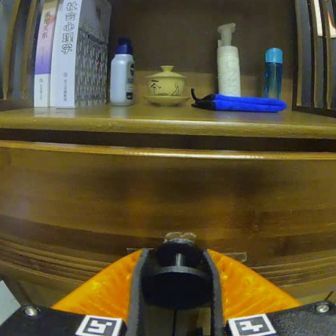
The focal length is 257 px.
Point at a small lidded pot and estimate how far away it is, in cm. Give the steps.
Pixel: (166, 85)
Edge pixels: (147, 86), (185, 86)
Size in the image = 185 - 147 = 38 px
Real size ≈ 6.2 cm
Depth = focal length * real size / size in the image = 257 * 6.2 / 38 = 41.9 cm
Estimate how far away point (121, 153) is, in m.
0.132
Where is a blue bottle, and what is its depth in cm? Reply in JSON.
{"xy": [273, 71], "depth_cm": 44.9}
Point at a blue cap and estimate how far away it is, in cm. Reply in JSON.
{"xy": [125, 46], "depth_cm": 38.1}
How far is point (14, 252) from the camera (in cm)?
15.3
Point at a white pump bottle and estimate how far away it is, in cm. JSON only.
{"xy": [228, 61], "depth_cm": 43.2}
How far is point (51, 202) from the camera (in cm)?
14.0
